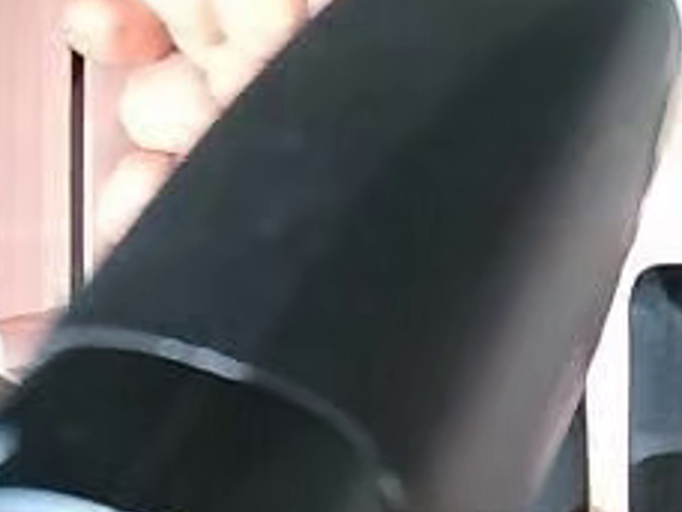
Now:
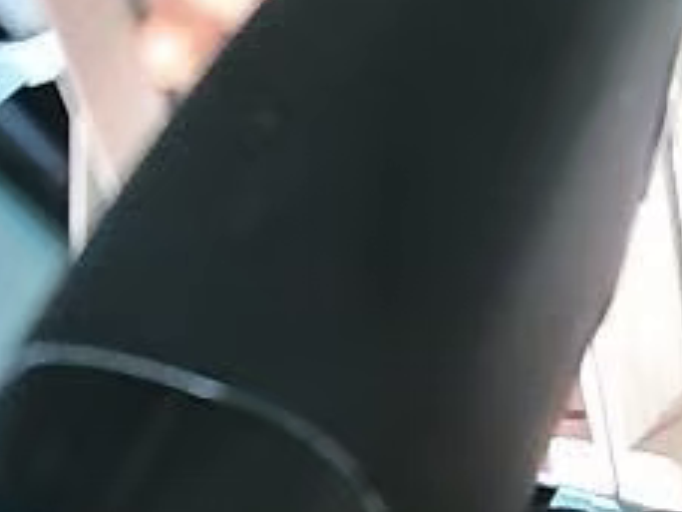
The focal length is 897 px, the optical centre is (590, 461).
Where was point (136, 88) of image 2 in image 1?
[49, 37]
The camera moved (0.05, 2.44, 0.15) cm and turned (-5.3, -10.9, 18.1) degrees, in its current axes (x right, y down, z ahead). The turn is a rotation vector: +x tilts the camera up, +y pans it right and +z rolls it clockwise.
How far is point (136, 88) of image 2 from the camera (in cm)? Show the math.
In image 1: (49, 37)
Lens distortion: too large to triangulate
Estimated depth ≈ 62.6 cm
